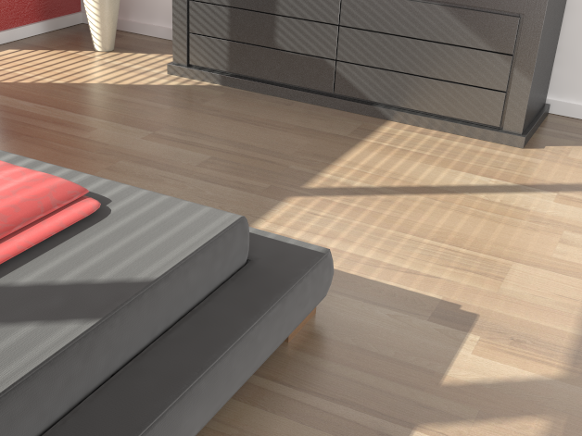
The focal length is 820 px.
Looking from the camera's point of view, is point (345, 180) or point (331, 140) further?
point (331, 140)

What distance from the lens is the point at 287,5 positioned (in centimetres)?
364

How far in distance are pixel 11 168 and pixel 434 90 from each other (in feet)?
6.56

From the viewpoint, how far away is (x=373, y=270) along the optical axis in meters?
2.37

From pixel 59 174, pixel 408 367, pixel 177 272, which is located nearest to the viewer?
pixel 177 272

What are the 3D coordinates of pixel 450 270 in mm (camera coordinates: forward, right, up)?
(2391, 468, -155)

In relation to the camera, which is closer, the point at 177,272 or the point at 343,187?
the point at 177,272

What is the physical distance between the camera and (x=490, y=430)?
1.75 metres

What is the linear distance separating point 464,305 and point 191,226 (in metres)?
0.81

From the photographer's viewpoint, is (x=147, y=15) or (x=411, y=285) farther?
(x=147, y=15)

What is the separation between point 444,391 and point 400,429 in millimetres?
184

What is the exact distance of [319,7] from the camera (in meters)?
3.57

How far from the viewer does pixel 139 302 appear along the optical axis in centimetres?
159

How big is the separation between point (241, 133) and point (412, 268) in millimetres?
1203

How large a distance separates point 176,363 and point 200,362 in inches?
1.8

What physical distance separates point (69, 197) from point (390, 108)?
1986mm

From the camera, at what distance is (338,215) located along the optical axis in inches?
106

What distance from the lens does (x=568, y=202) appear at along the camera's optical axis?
9.51ft

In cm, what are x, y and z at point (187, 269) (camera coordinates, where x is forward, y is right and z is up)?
(173, -22, -11)

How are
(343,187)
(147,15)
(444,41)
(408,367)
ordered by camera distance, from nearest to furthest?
(408,367)
(343,187)
(444,41)
(147,15)

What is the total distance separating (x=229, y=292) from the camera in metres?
1.85

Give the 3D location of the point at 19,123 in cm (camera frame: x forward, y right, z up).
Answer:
(329, -107, 37)

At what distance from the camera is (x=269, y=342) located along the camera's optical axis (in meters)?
1.82
